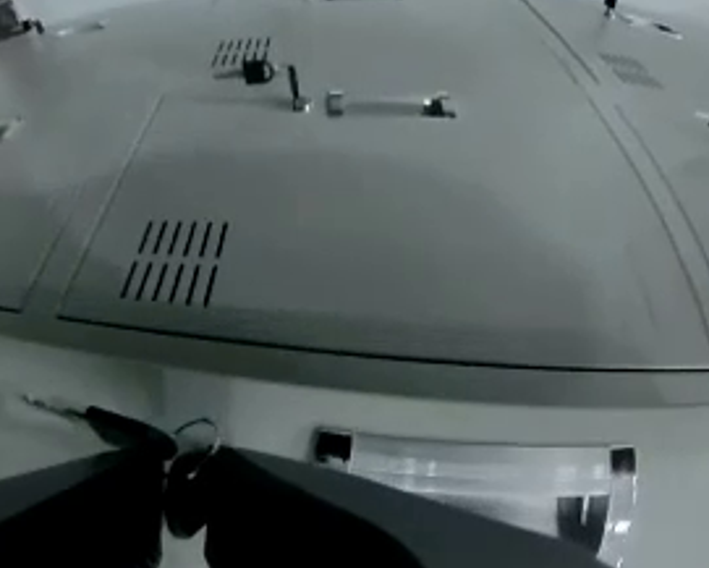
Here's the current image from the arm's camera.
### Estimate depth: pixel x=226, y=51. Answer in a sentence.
From the viewpoint of this photo, pixel x=226, y=51 is 40.4 cm away.

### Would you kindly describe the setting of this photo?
It shows a close view of grey locker or cabinet doors with slotted vents.

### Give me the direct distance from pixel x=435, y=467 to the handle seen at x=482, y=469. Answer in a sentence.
distance from pixel x=435, y=467 to the handle seen at x=482, y=469 is roughly 2.4 cm

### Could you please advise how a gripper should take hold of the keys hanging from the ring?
Pinch them gently but firmly, and avoid tugging sideways so nothing gets bent.

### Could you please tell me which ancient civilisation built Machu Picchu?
The Inca

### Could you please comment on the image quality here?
The image is rather dim and soft, with muted, almost colourless tones.

